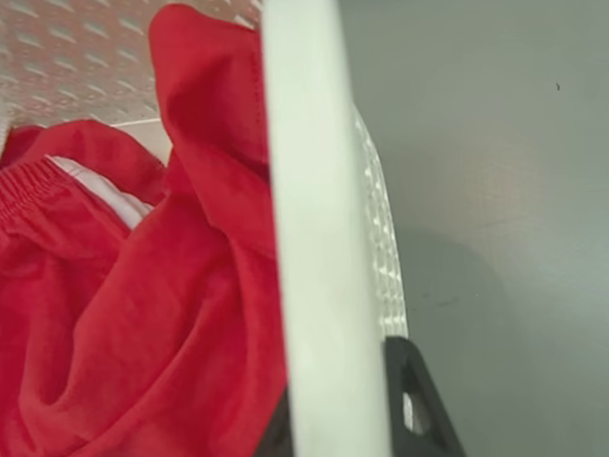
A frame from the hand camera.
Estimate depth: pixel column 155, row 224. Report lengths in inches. 8.0
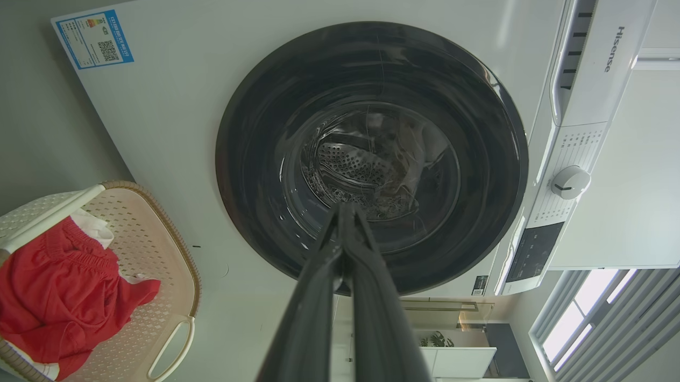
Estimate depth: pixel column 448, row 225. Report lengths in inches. 17.9
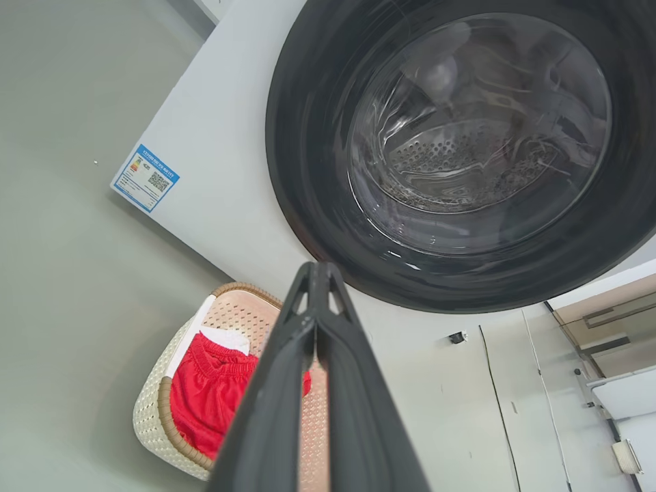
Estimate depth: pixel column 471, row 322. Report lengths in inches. 23.1
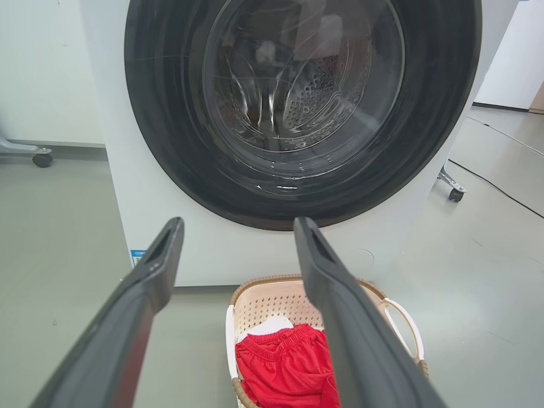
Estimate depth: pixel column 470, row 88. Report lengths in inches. 17.6
